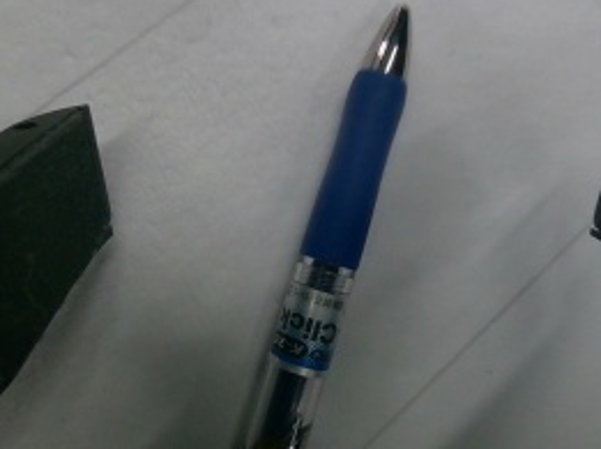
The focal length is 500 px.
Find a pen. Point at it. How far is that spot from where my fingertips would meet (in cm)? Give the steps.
Where the fingertips would meet: at (339, 151), depth ≈ 10.8 cm
Pen: at (309, 316), depth ≈ 9.3 cm
Ahead = object depth - fingertip depth = 9.3 - 10.8 = -1.5 cm
Right of the fingertips ≈ -0.6 cm
Down from the fingertips ≈ 3.1 cm
Distance = √(ahead² + right² + down²) = √((-1.5)² + (-0.6)² + 3.1²) = 3.5 cm
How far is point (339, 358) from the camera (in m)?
0.100
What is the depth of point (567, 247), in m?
0.108
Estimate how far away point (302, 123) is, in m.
0.103
